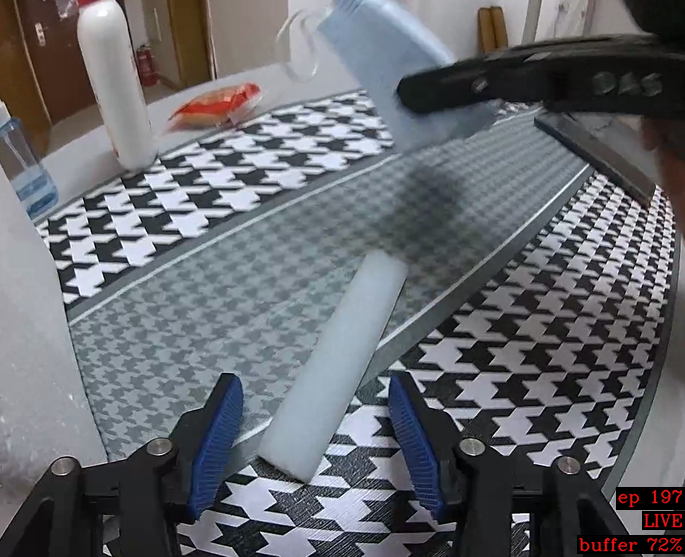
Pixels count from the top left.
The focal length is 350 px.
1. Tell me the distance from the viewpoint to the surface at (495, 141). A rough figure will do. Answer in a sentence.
Seen from the camera, the surface at (495, 141) lies at a depth of 11 inches.
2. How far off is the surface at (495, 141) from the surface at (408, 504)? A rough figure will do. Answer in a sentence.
distance from the surface at (408, 504) to the surface at (495, 141) is roughly 12 inches
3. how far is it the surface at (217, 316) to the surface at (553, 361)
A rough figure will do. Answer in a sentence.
The vector from the surface at (217, 316) to the surface at (553, 361) has a length of 7 inches.
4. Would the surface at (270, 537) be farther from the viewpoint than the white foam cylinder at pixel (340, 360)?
Nope
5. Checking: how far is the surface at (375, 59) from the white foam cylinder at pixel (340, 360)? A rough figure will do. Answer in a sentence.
As the crow flies, the surface at (375, 59) to the white foam cylinder at pixel (340, 360) is 5 inches.
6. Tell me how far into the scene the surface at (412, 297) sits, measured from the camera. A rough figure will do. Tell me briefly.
The camera depth at the surface at (412, 297) is 6 inches.
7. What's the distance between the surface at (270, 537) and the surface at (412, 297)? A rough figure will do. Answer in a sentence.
The 3D distance between the surface at (270, 537) and the surface at (412, 297) comes to 5 inches.
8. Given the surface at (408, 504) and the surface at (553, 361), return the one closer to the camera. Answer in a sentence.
In the comparison between the surface at (408, 504) and the surface at (553, 361), the closer to the camera is the surface at (408, 504).
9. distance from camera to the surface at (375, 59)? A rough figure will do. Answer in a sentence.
The camera is separated from the surface at (375, 59) by 5 inches.
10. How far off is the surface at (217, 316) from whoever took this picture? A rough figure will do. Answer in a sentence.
The estimated depth of the surface at (217, 316) from the camera is 6 inches.
